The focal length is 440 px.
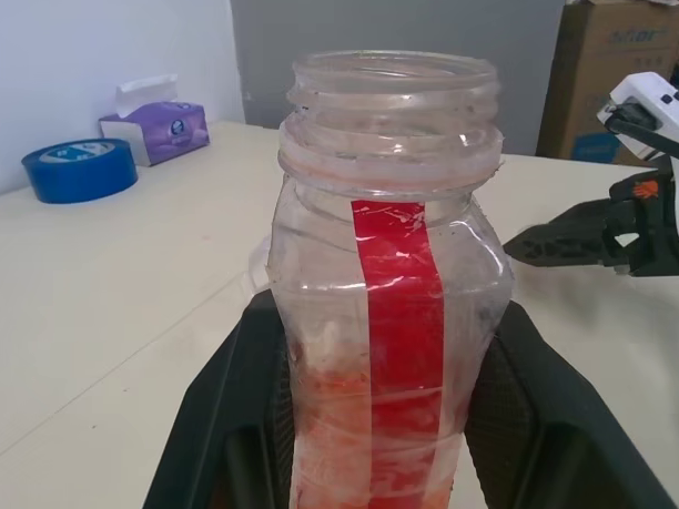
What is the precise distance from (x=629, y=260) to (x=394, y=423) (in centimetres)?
23.6

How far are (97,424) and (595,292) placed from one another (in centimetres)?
32.2

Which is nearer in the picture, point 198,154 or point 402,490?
point 402,490

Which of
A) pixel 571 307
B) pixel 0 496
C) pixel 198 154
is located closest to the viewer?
pixel 0 496

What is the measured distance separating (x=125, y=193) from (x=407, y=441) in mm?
541

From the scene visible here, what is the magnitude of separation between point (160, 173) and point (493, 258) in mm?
589

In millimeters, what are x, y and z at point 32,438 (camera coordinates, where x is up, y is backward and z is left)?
(-97, -227, 161)

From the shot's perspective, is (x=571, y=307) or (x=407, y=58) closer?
(x=407, y=58)

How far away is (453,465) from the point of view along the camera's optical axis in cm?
8.1

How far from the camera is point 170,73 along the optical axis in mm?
713

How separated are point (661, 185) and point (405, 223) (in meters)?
0.22

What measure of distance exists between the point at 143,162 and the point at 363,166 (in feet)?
2.05

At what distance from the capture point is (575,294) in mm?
303

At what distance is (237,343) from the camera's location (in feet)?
0.23

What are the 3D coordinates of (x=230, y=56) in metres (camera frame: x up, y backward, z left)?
(0.371, -0.811, 0.203)

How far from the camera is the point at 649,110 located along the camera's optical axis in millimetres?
207

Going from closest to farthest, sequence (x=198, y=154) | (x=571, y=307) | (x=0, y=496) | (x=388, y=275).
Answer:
(x=388, y=275), (x=0, y=496), (x=571, y=307), (x=198, y=154)

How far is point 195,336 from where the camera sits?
293 millimetres

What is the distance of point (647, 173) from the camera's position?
0.23m

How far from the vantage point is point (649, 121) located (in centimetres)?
20.9

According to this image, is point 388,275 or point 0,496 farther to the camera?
point 0,496

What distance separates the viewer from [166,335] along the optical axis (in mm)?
295

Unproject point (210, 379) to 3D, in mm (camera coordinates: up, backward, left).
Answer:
(-19, -64, 19)
